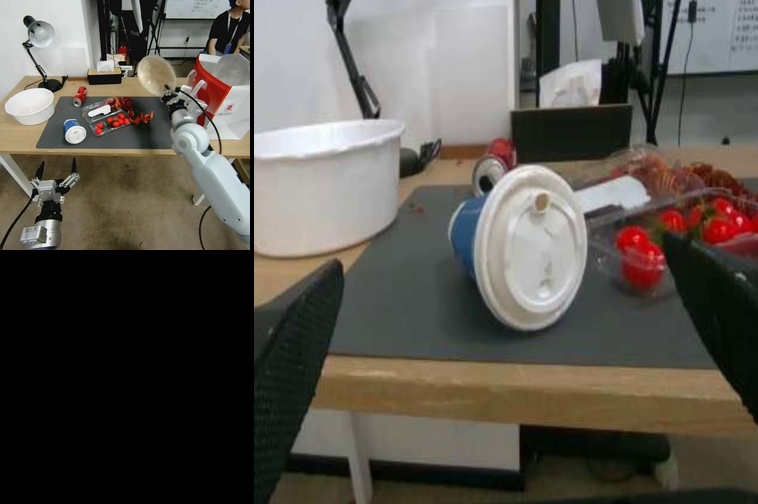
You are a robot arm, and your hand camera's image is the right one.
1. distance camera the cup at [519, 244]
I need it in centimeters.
26.0 cm.
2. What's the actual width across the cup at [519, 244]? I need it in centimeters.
It measures about 8.6 cm.
